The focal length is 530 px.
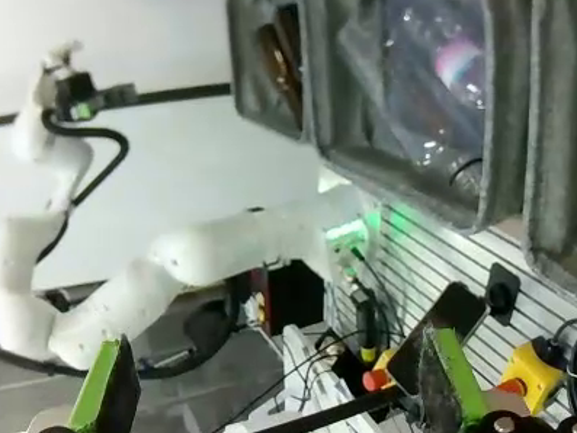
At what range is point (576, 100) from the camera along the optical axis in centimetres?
34.0

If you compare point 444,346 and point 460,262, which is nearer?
point 444,346

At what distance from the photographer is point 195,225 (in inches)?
35.81

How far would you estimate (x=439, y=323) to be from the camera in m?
0.693

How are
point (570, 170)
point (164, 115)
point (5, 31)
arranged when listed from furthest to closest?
point (164, 115) > point (5, 31) > point (570, 170)

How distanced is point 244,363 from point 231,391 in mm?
244

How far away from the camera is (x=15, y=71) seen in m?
1.212

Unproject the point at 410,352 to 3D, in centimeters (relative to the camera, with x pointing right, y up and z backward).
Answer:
(16.9, -18.8, -70.5)

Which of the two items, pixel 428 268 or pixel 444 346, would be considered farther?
pixel 428 268

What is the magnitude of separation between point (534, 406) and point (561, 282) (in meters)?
0.326

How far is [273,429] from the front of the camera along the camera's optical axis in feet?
2.170

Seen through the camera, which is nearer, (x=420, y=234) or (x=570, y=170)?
(x=570, y=170)

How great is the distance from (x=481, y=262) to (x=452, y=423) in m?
0.686

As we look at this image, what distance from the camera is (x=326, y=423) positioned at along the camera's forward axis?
0.686 meters

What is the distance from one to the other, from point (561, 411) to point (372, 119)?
0.462m

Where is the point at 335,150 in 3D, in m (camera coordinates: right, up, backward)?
(0.057, 0.080, -0.638)

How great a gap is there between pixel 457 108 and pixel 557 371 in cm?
35.9

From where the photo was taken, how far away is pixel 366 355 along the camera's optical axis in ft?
3.443

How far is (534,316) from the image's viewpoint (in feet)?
2.168

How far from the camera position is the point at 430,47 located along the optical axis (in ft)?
1.721

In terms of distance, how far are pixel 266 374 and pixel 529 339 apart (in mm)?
2645

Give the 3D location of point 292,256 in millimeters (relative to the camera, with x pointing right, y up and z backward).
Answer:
(8, -75, -999)

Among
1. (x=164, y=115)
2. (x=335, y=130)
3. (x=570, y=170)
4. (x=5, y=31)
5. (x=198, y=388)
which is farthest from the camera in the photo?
(x=198, y=388)
